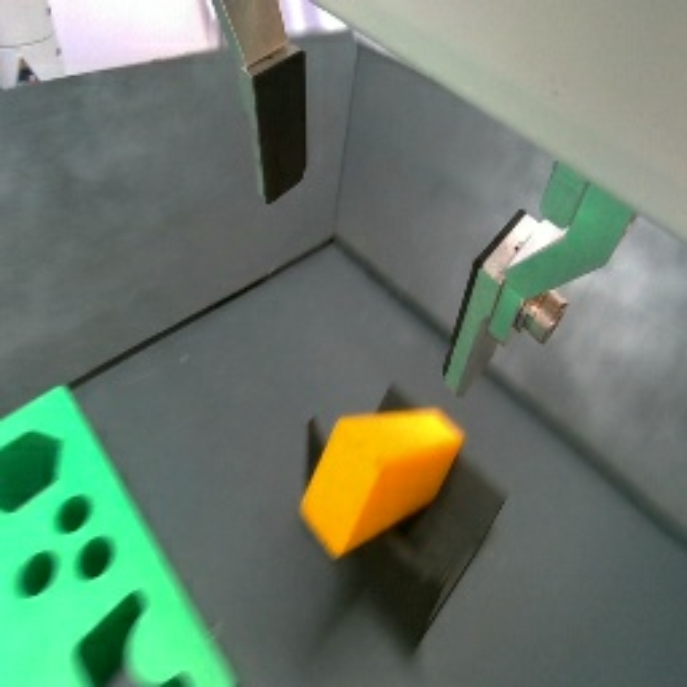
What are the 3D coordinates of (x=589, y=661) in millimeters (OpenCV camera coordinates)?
(180, 168, 296)

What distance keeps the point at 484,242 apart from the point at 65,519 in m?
0.44

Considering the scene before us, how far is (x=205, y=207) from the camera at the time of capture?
1.549 ft

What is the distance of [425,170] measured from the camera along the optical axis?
522mm

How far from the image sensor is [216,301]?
18.67 inches

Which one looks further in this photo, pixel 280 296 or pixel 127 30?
pixel 127 30

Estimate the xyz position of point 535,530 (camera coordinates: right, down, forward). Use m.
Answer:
(0.169, 0.117, 0.352)

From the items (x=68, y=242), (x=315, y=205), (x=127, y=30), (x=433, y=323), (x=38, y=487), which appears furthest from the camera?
(x=127, y=30)

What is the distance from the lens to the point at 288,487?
35.8cm

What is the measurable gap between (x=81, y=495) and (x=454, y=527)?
0.28 metres

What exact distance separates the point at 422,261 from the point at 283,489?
0.27 metres

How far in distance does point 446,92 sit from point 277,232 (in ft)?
0.82

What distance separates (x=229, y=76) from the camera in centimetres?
49.6

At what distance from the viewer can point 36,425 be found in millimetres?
311

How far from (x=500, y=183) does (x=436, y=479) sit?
288 millimetres

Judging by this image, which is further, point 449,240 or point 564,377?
point 449,240

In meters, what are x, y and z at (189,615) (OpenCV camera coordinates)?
(-0.086, 0.119, 0.245)

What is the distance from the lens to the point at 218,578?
309 mm

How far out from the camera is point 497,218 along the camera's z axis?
47.2cm

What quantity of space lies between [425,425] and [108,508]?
0.22 metres

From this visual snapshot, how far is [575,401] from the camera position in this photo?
40.8 cm

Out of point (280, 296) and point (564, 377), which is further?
point (280, 296)

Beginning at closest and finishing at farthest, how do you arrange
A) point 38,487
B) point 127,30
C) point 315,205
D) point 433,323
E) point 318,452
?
point 318,452 < point 38,487 < point 433,323 < point 315,205 < point 127,30
